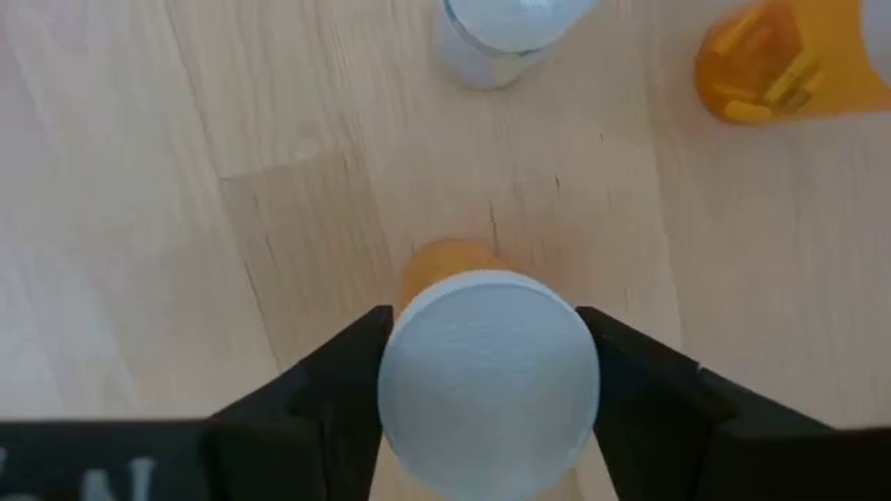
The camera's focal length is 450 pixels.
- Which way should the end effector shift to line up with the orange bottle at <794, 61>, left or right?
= right
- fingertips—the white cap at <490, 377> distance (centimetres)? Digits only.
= 2.8
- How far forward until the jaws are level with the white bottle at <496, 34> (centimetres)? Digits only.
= 0.9
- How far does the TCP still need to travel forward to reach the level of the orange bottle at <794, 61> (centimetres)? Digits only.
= 3.4
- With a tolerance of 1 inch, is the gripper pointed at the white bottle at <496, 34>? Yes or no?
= no
